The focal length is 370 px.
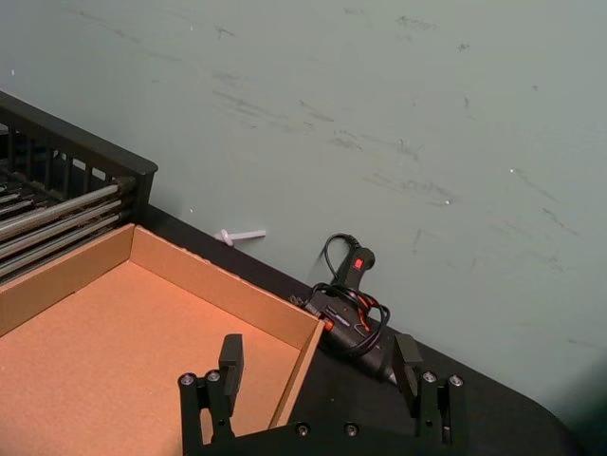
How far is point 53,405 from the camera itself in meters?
0.226

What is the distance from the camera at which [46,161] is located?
0.365 metres

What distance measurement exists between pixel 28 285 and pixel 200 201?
223 mm

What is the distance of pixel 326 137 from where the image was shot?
15.10 inches

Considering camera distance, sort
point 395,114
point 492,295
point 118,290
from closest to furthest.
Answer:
1. point 118,290
2. point 395,114
3. point 492,295

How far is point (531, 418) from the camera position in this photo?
380 mm

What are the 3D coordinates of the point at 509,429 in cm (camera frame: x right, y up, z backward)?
(19.5, -18.7, -35.3)

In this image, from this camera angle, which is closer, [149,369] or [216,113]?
[149,369]

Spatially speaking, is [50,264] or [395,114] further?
[395,114]

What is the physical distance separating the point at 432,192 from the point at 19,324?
36.2 cm

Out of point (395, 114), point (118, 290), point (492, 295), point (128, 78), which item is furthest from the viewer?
point (128, 78)

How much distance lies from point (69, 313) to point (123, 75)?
28.7 centimetres

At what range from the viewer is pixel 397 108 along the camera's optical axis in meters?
0.355

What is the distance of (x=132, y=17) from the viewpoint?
404 millimetres

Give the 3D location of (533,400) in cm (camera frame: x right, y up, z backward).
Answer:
(25.0, -18.3, -40.5)

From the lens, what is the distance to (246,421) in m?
0.263

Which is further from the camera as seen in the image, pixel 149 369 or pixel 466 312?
pixel 466 312

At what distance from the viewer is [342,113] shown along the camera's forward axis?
37.1 cm

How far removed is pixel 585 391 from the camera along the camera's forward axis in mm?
398

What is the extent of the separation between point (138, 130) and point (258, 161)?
0.160 meters

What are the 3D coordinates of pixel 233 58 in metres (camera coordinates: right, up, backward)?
(-0.074, 0.181, -0.385)

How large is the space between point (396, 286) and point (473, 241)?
0.094m

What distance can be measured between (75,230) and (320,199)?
0.763ft
